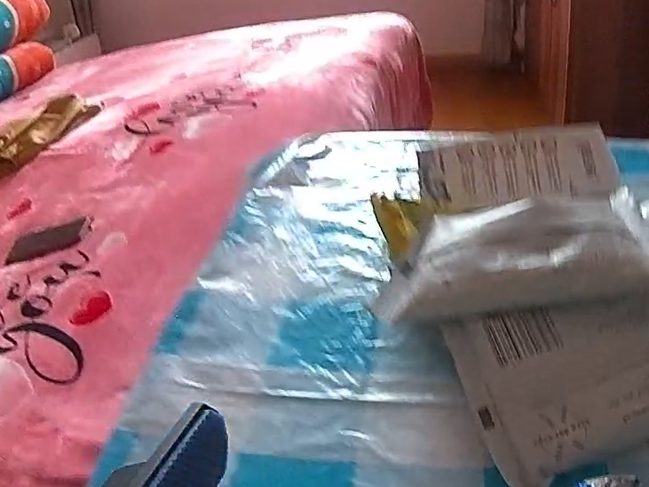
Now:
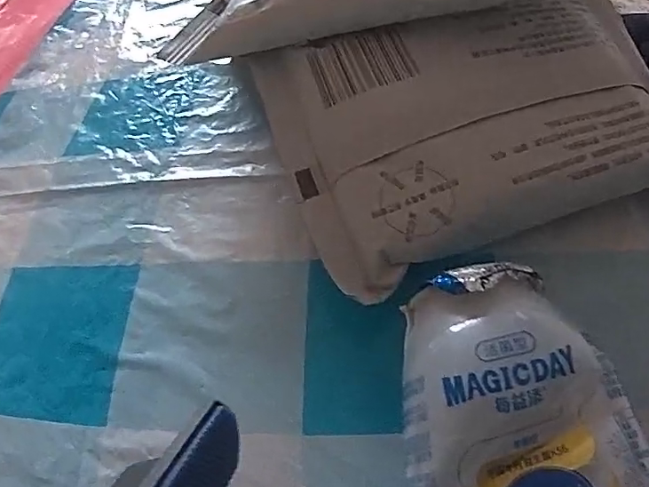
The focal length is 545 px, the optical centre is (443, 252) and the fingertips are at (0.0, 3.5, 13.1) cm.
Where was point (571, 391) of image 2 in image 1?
out of view
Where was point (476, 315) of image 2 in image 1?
out of view
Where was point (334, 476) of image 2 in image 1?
out of view
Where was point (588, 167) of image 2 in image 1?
out of view
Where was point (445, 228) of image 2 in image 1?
[580, 452]
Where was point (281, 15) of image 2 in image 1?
[466, 296]
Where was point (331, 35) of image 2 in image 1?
[502, 312]
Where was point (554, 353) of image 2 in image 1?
out of view
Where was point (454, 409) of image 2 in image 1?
out of view
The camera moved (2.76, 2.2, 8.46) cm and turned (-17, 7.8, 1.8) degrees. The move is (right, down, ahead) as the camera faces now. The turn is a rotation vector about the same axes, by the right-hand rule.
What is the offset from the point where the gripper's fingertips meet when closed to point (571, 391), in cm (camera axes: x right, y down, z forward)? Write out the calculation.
Same point in image 1: out of view, so can't triangulate
Depth ~ 11.8 cm
Right of the camera ~ 2.9 cm
Down from the camera ~ 3.1 cm
From the fingertips = (right, down, depth) - fingertips = (2.9, 3.1, 11.8) - (0.0, 3.5, 13.1) = (2.9, -0.4, -1.3) cm
Between the fingers? maybe
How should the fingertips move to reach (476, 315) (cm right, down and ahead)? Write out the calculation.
Same point in image 1: out of view, so can't triangulate
Depth ~ 12.7 cm
Right of the camera = (x - centre x) * depth / focal length = (476 - 443) * 12.7 / 545 = 0.8 cm
Down from the camera = (y - centre y) * depth / focal length = (315 - 252) * 12.7 / 545 = 1.5 cm
From the fingertips = (right, down, depth) - fingertips = (0.8, 1.5, 12.7) - (0.0, 3.5, 13.1) = (0.8, -2.0, -0.4) cm
Between the fingers? no
